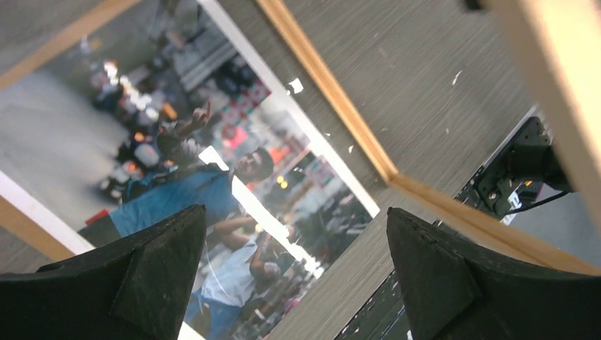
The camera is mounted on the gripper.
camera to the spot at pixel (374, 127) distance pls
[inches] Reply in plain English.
In camera coordinates, the spot at pixel (374, 127) has a depth of 18in.
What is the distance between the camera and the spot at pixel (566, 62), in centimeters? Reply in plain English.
Seen from the camera, the spot at pixel (566, 62) lies at a depth of 10cm.
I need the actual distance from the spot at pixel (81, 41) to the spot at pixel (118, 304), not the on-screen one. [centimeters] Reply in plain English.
Going straight from the spot at pixel (81, 41) to the spot at pixel (118, 304) covers 34cm.
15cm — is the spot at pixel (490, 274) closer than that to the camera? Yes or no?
Yes
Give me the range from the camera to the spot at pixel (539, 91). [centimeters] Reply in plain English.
The range from the camera to the spot at pixel (539, 91) is 11cm.
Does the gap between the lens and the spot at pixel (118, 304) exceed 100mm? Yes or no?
No
